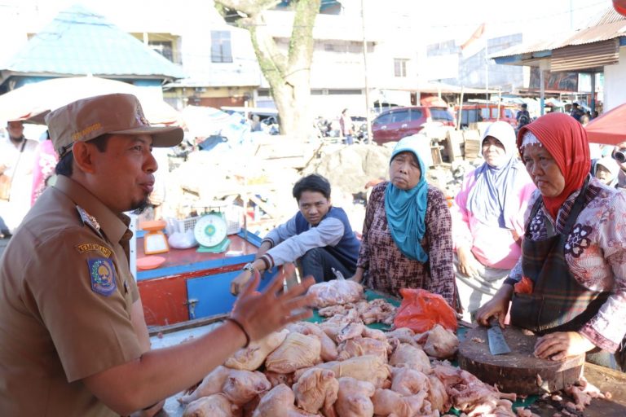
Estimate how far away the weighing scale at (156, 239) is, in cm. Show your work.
Edge pixels: (151, 220), (156, 254)
Actual size across the view ~ 29.7 cm
Apparent size = sqrt((156 - 151)**2 + (254 - 220)**2) = 34 px
Focal length ~ 520 px
Distance = focal length * actual size / apparent size = 520 * 29.7 / 34 = 454.2 cm
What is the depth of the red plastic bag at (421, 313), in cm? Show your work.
Edge pixels: (393, 319), (457, 319)
Actual size across the view ~ 34.2 cm
Apparent size = 457 - 393 = 64 px
Distance = focal length * actual size / apparent size = 520 * 34.2 / 64 = 277.9 cm
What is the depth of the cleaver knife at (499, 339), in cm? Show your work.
Edge pixels: (492, 319), (507, 354)
Actual size across the view ~ 17.0 cm
Apparent size = sqrt((507 - 492)**2 + (354 - 319)**2) = 38 px
Distance = focal length * actual size / apparent size = 520 * 17.0 / 38 = 232.6 cm
